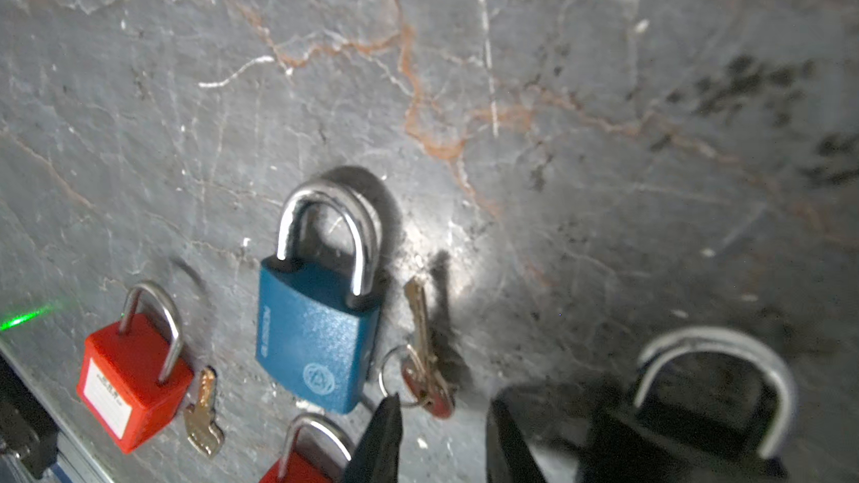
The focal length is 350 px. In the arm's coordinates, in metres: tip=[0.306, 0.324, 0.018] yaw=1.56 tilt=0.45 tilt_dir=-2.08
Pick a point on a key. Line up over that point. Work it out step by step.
Key: pixel (421, 331)
Going straight down, the gripper lands at: (443, 407)
Error right in the picture ≈ -0.006 m
Error up in the picture ≈ 0.022 m
Picture right, in the arm's axes = (cos(yaw), sin(yaw)) = (cos(1.56), sin(1.56)) = (0.011, 1.000)
Picture up, in the arm's axes = (-sin(yaw), cos(yaw)) = (-1.000, 0.011)
Move = error right × picture right + error up × picture up = -0.006 × (0.011, 1.000) + 0.022 × (-1.000, 0.011) = (-0.022, -0.006) m
New position = tip + move = (0.306, 0.324) + (-0.022, -0.006) = (0.284, 0.318) m
Length of the move = √((-0.022)² + (-0.006)²) = 0.023 m
Already lined up (within 0.02 m)? 0.023 ≥ 0.02, so no
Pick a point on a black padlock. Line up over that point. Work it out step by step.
Black padlock: pixel (685, 454)
Going straight down, the gripper lands at: (443, 407)
Error right in the picture ≈ 0.054 m
Error up in the picture ≈ 0.016 m, after correcting for the viewing angle (in raw pixels, the point is below the landing spot)
Picture right, in the arm's axes = (cos(yaw), sin(yaw)) = (cos(1.56), sin(1.56)) = (0.011, 1.000)
Picture up, in the arm's axes = (-sin(yaw), cos(yaw)) = (-1.000, 0.011)
Move = error right × picture right + error up × picture up = 0.054 × (0.011, 1.000) + 0.016 × (-1.000, 0.011) = (-0.015, 0.054) m
New position = tip + move = (0.306, 0.324) + (-0.015, 0.054) = (0.291, 0.378) m
Length of the move = √((-0.015)² + 0.054²) = 0.056 m
Already lined up (within 0.02 m)? 0.056 ≥ 0.02, so no
